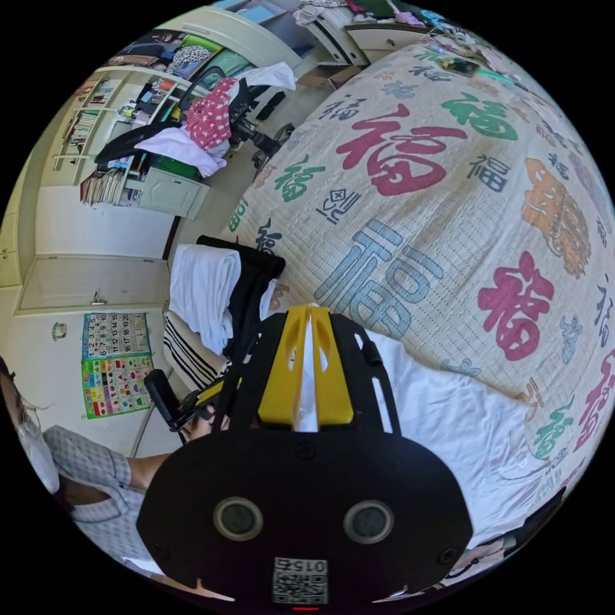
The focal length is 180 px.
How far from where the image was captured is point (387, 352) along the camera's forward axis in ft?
0.660

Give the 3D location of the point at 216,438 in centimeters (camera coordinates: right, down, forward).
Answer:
(-3.0, 4.1, 4.6)

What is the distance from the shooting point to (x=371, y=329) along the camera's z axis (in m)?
0.220

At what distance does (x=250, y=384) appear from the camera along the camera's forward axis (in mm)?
70

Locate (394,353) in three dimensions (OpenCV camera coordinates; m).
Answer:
(0.102, 0.048, 0.197)

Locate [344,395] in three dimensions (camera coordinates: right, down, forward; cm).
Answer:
(1.4, 3.3, 6.6)

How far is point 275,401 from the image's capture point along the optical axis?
0.212 ft

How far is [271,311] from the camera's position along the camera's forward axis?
305 mm

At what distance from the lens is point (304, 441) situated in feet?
0.155

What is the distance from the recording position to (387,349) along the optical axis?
0.202m

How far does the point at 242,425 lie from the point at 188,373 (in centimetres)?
45.2

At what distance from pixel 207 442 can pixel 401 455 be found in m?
0.062

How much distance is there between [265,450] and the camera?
0.144ft

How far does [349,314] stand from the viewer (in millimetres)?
236

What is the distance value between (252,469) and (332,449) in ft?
0.080
